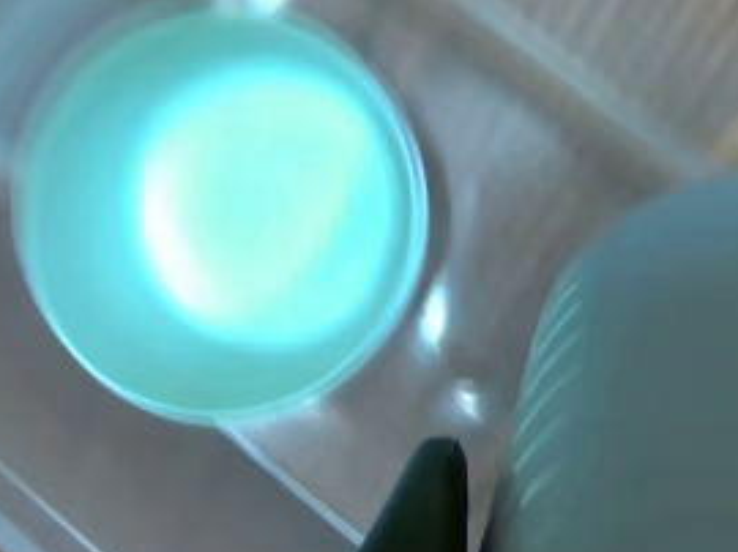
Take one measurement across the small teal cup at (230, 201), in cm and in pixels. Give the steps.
Actual span ≈ 12.2 cm
Edge pixels: (72, 354), (367, 69)
Apparent span = √((367 - 72)² + (354 - 69)²) = 410 px
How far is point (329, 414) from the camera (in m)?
0.32
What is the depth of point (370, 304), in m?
0.29
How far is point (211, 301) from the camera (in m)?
0.30
